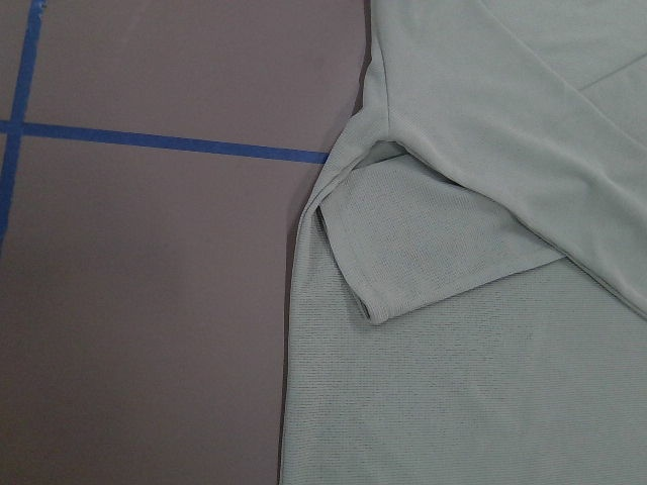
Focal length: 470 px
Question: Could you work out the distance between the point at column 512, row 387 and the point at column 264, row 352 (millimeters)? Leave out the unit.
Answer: 199

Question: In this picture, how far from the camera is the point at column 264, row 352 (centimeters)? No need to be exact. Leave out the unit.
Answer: 34

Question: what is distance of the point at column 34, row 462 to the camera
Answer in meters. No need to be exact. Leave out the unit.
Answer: 0.30

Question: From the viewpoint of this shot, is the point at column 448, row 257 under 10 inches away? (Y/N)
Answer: N

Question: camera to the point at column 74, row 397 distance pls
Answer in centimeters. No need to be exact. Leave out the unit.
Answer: 31

